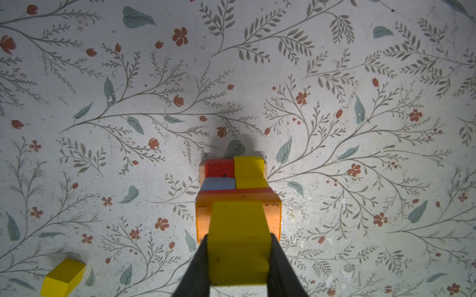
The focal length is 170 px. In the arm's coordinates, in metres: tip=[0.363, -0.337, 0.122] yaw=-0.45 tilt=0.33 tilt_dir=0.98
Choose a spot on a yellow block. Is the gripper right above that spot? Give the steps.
Yellow block: at (238, 246)
Spot straight below the gripper: (237, 245)
Offset right in the picture ≈ 0.000 m
Offset up in the picture ≈ 0.010 m
Picture right, in the arm's axes = (cos(yaw), sin(yaw)) = (cos(-0.45), sin(-0.45)) = (0.900, -0.435)
Picture up, in the arm's axes = (-sin(yaw), cos(yaw)) = (0.435, 0.900)
Move = offset right · picture right + offset up · picture up = 0.000 · (0.900, -0.435) + 0.010 · (0.435, 0.900) = (0.004, 0.009) m
New position = tip + move = (0.363, -0.337) + (0.004, 0.009) = (0.367, -0.328) m
Distance to move = √(0.004² + 0.009²) = 0.010 m
Lined up (within 0.02 m)? 0.010 < 0.02, so yes
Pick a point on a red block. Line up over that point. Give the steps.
Red block: at (219, 167)
Spot straight below the gripper: (237, 245)
Offset right in the picture ≈ -0.013 m
Offset up in the picture ≈ 0.023 m
Picture right, in the arm's axes = (cos(yaw), sin(yaw)) = (cos(-0.45), sin(-0.45)) = (0.900, -0.435)
Picture up, in the arm's axes = (-sin(yaw), cos(yaw)) = (0.435, 0.900)
Move = offset right · picture right + offset up · picture up = -0.013 · (0.900, -0.435) + 0.023 · (0.435, 0.900) = (-0.002, 0.026) m
New position = tip + move = (0.363, -0.337) + (-0.002, 0.026) = (0.361, -0.311) m
Distance to move = √((-0.002)² + 0.026²) = 0.026 m
Lined up before the move (within 0.02 m)? 0.026 ≥ 0.02, so no
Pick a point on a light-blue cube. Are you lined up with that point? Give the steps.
Light-blue cube: at (218, 184)
Spot straight below the gripper: (237, 245)
Offset right in the picture ≈ -0.013 m
Offset up in the picture ≈ 0.014 m
Picture right, in the arm's axes = (cos(yaw), sin(yaw)) = (cos(-0.45), sin(-0.45)) = (0.900, -0.435)
Picture up, in the arm's axes = (-sin(yaw), cos(yaw)) = (0.435, 0.900)
Move = offset right · picture right + offset up · picture up = -0.013 · (0.900, -0.435) + 0.014 · (0.435, 0.900) = (-0.006, 0.018) m
New position = tip + move = (0.363, -0.337) + (-0.006, 0.018) = (0.357, -0.319) m
Distance to move = √((-0.006)² + 0.018²) = 0.019 m
Lined up (within 0.02 m)? 0.019 < 0.02, so yes
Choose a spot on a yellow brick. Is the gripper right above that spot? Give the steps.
Yellow brick: at (250, 172)
Spot straight below the gripper: (237, 245)
Offset right in the picture ≈ 0.017 m
Offset up in the picture ≈ 0.018 m
Picture right, in the arm's axes = (cos(yaw), sin(yaw)) = (cos(-0.45), sin(-0.45)) = (0.900, -0.435)
Picture up, in the arm's axes = (-sin(yaw), cos(yaw)) = (0.435, 0.900)
Move = offset right · picture right + offset up · picture up = 0.017 · (0.900, -0.435) + 0.018 · (0.435, 0.900) = (0.023, 0.009) m
New position = tip + move = (0.363, -0.337) + (0.023, 0.009) = (0.386, -0.328) m
Distance to move = √(0.023² + 0.009²) = 0.025 m
Lined up (within 0.02 m)? 0.025 ≥ 0.02, so no
